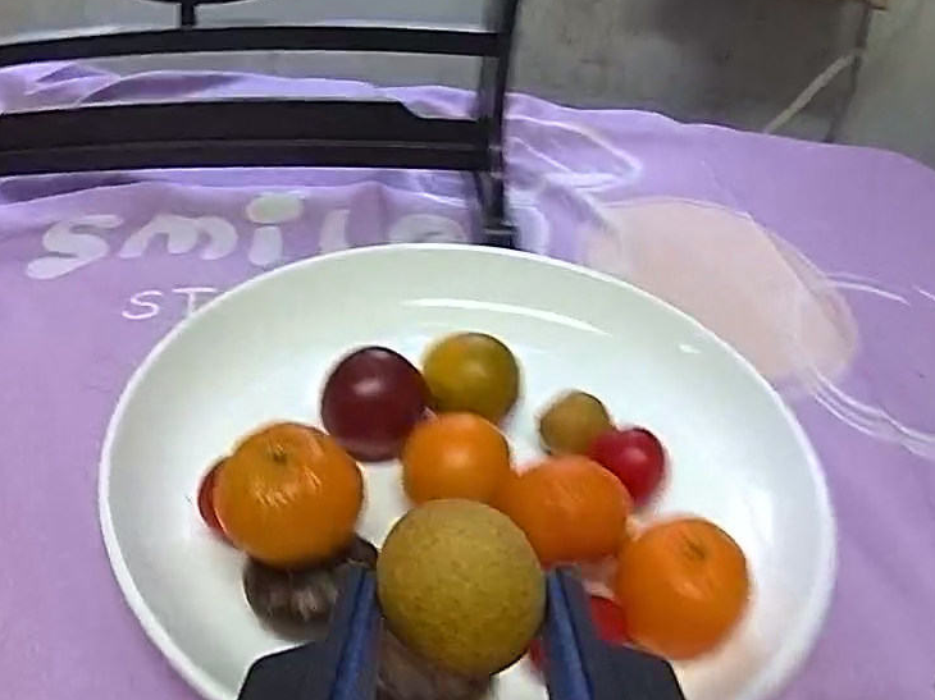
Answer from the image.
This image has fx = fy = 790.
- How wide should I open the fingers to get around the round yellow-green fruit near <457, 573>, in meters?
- 0.027m, roughly.
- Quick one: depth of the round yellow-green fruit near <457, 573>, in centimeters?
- Close to 11.2cm.
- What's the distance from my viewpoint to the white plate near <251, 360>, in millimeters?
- Roughly 315mm.
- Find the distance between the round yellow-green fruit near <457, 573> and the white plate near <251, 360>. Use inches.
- About 8.8in apart.
